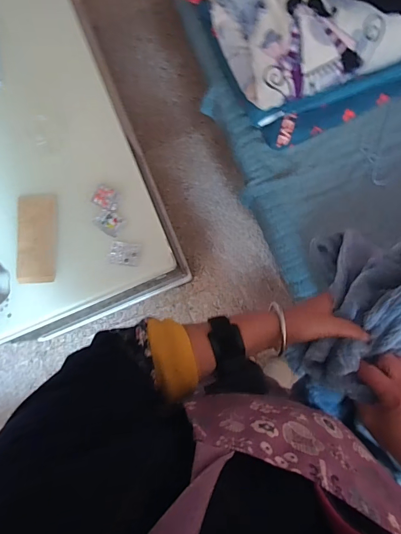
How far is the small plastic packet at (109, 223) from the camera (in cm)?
91.9
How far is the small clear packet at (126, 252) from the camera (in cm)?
90.5
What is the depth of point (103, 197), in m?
0.917
